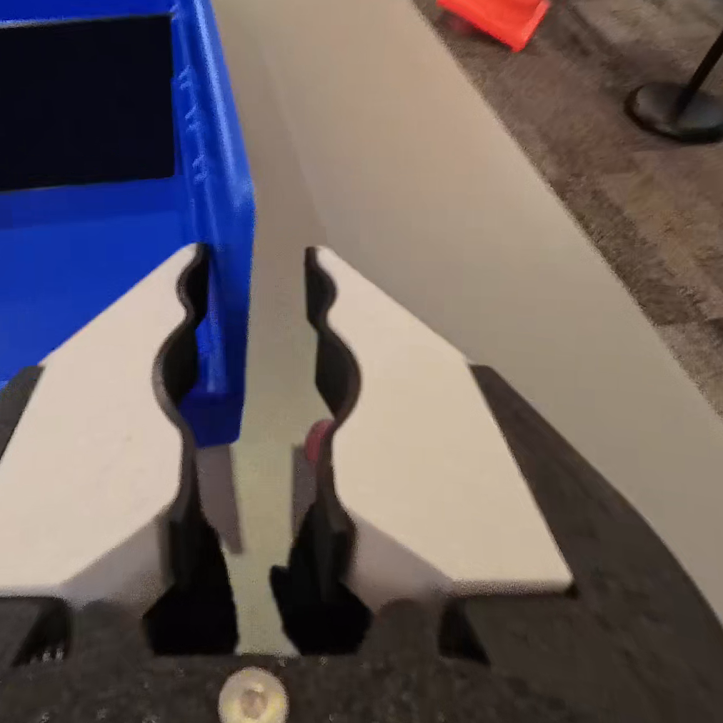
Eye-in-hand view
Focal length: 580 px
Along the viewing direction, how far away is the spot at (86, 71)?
19.6 cm.

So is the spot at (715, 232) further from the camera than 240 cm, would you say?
No.

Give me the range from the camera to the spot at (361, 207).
26.2 cm.

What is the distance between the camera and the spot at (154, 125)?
22.5 cm.

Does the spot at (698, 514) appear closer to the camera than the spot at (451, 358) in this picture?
No.

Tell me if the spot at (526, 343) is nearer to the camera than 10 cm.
No.

